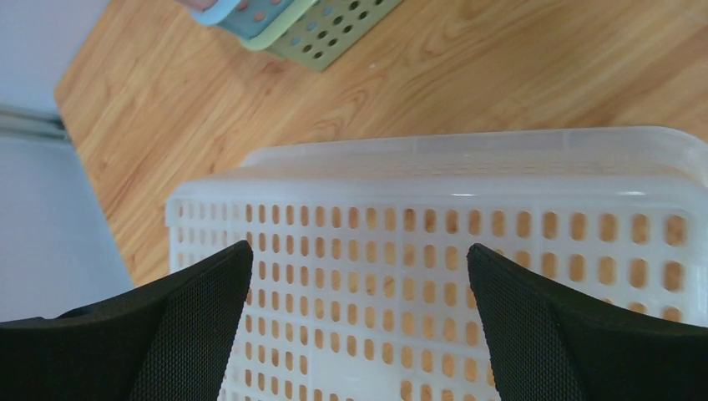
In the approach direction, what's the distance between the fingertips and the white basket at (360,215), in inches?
Still 1.0 in.
